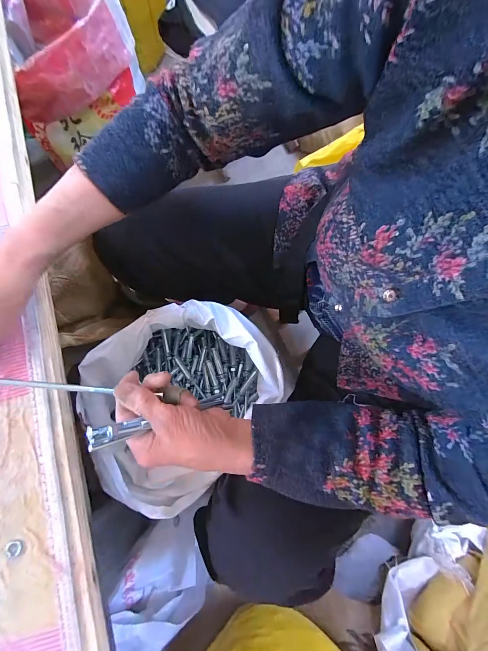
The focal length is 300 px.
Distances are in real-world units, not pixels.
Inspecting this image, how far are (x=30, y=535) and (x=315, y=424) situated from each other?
28.3cm

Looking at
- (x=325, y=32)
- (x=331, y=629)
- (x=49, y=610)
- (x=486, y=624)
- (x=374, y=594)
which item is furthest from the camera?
(x=374, y=594)

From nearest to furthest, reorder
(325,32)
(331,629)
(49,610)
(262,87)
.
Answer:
(325,32) < (262,87) < (49,610) < (331,629)

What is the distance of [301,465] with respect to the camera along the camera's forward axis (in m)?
0.269

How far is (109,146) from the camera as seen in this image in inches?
9.82

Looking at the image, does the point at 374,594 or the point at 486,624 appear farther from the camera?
the point at 374,594

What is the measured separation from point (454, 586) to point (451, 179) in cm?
55.8

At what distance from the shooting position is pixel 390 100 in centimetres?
17.6

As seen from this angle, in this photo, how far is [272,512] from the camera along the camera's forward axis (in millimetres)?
339

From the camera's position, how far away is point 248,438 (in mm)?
276

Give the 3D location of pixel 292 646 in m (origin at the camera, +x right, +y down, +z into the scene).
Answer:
(0.056, 0.389, 0.359)

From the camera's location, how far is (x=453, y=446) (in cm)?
26.7

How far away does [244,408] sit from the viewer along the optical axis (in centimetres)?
51.4

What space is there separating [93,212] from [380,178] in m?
0.236

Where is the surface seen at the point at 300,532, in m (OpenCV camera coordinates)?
(0.059, 0.226, 0.325)

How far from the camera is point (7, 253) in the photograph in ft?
0.751

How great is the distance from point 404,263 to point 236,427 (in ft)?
0.651

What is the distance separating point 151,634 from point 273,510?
0.266 m

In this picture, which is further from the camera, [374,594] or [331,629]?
[374,594]

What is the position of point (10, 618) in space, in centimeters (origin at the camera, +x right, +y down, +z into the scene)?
(-20.4, 25.6, 24.2)

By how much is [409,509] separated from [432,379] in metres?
0.124

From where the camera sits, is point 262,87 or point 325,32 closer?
point 325,32

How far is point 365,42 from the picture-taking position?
0.163 m
